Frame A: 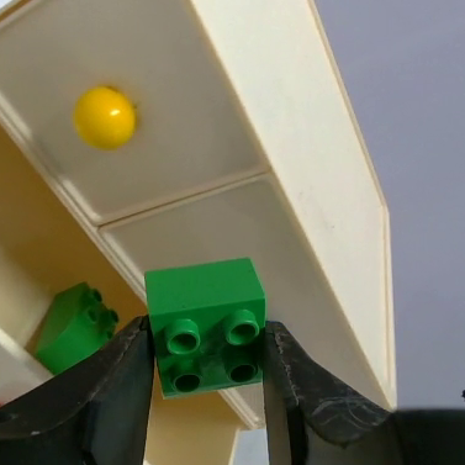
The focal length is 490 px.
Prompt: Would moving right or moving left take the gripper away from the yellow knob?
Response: Right.

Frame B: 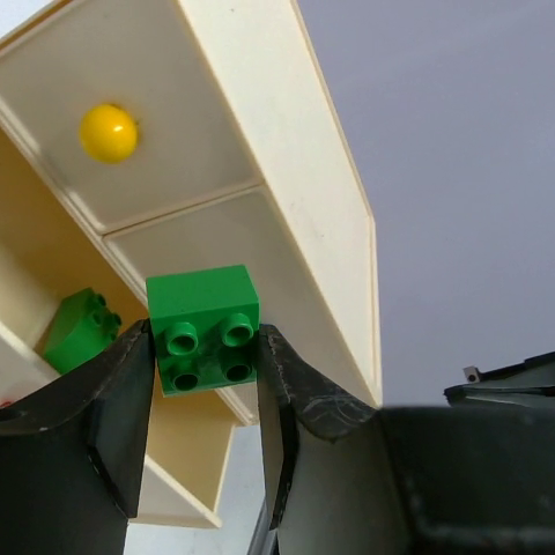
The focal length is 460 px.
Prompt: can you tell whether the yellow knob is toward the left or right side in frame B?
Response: Left.

